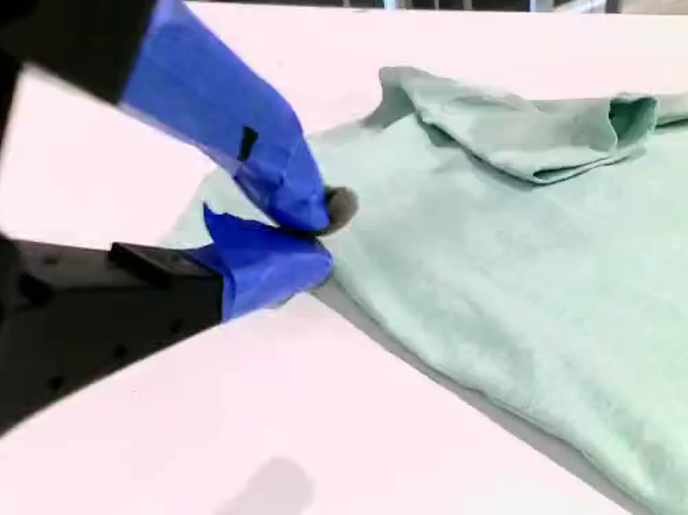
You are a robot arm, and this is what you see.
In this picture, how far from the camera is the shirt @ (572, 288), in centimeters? ~20.2 cm
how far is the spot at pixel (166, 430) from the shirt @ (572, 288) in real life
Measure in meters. ~0.140 m
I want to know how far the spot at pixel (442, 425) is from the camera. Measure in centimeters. ~16.2 cm
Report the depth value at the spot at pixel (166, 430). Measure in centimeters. ~17.4 cm
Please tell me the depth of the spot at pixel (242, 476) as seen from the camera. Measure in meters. ~0.156 m
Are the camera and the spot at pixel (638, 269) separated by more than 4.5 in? yes
